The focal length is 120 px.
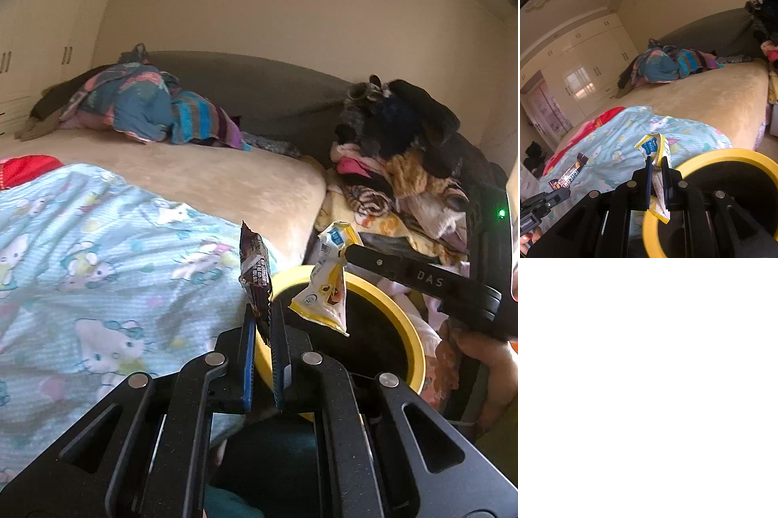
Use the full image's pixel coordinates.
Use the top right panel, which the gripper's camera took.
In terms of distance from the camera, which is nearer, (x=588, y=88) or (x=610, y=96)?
(x=588, y=88)

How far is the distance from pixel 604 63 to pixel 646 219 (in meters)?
3.121

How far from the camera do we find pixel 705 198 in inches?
2.49

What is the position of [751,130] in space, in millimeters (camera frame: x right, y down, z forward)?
(436, 5, 383)

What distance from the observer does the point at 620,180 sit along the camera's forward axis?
0.323 metres

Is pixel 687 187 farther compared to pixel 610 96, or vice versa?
pixel 610 96

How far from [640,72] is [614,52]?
1871 millimetres

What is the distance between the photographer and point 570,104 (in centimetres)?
238.0

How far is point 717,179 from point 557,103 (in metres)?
3.124

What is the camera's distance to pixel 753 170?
0.537 ft

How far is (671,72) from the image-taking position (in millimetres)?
1014

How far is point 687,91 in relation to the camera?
68.7 cm

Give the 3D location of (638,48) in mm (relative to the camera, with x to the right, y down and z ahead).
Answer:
(-300, -2088, 2693)

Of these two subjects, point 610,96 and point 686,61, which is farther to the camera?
point 610,96

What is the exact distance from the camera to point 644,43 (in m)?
2.386

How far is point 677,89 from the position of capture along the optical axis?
0.804 meters

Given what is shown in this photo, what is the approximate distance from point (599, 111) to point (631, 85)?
57.5cm
